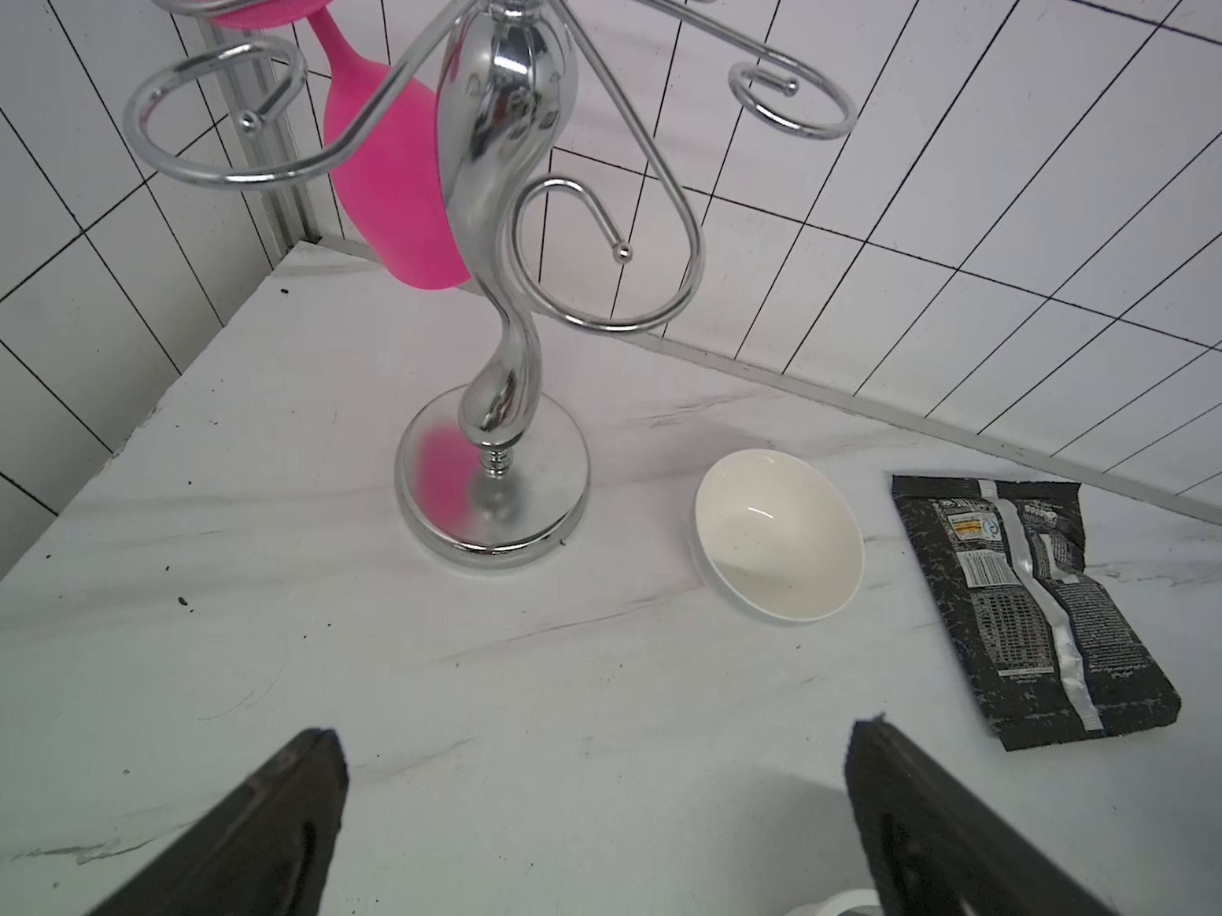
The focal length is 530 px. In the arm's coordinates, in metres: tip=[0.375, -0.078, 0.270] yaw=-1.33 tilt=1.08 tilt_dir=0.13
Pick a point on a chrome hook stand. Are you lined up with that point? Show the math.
Chrome hook stand: pixel (493, 461)
Where the gripper would land, going straight down: (499, 805)
Offset right in the picture ≈ -0.022 m
Offset up in the picture ≈ 0.196 m
Picture right, in the arm's axes = (cos(yaw), sin(yaw)) = (cos(-1.33), sin(-1.33)) = (0.238, -0.971)
Picture up, in the arm's axes = (-sin(yaw), cos(yaw)) = (0.971, 0.238)
Move = offset right × picture right + offset up × picture up = -0.022 × (0.238, -0.971) + 0.196 × (0.971, 0.238) = (0.185, 0.068) m
Goal = tip + move = (0.375, -0.078) + (0.185, 0.068) = (0.560, -0.010) m
Distance to move = √(0.185² + 0.068²) = 0.197 m
Lined up (within 0.02 m)? 0.197 ≥ 0.02, so no
